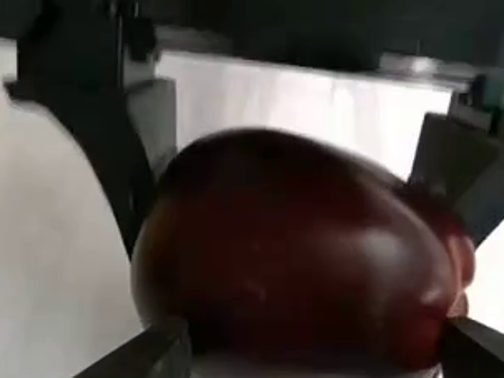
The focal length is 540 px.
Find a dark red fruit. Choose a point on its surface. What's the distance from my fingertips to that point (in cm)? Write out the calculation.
Where the fingertips would meet: pixel (319, 340), depth ≈ 10.9 cm
Dark red fruit: pixel (293, 280), depth ≈ 10.5 cm
Ahead = object depth − fingertip depth = 10.5 − 10.9 = -0.4 cm
Right of the fingertips ≈ -0.5 cm
Down from the fingertips ≈ -1.2 cm
Total distance = √(ahead² + right² + down²) = √((-0.4)² + (-0.5)² + (-1.2)²) = 1.4 cm
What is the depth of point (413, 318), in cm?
10.4
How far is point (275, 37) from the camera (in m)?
0.083
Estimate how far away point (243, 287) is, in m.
0.107
